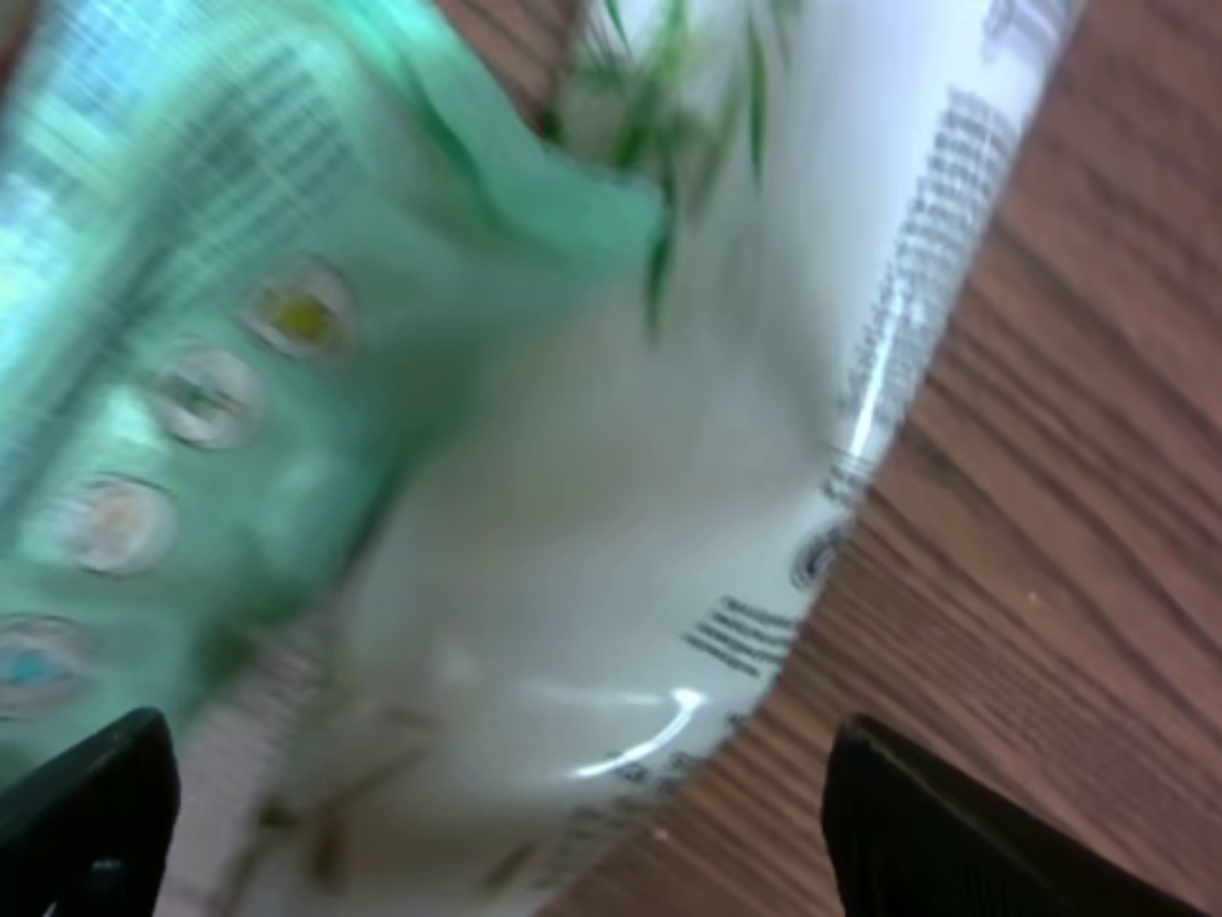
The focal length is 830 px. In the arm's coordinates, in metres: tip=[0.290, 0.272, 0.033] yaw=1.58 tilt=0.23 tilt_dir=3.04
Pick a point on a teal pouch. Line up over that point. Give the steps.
Teal pouch: at (49, 385)
Going straight down, the gripper lands at: (490, 622)
Gap right in the picture ≈ -0.055 m
Gap up in the picture ≈ 0.041 m
Picture right, in the arm's axes = (cos(yaw), sin(yaw)) = (cos(1.58), sin(1.58)) = (-0.009, 1.000)
Picture up, in the arm's axes = (-sin(yaw), cos(yaw)) = (-1.000, -0.009)
Move = gap right × picture right + gap up × picture up = -0.055 × (-0.009, 1.000) + 0.041 × (-1.000, -0.009) = (-0.041, -0.055) m
Goal = tip + move = (0.290, 0.272) + (-0.041, -0.055) = (0.249, 0.217) m
Distance to move = √((-0.041)² + (-0.055)²) = 0.069 m
Already lined up (within 0.02 m)? 0.069 ≥ 0.02, so no
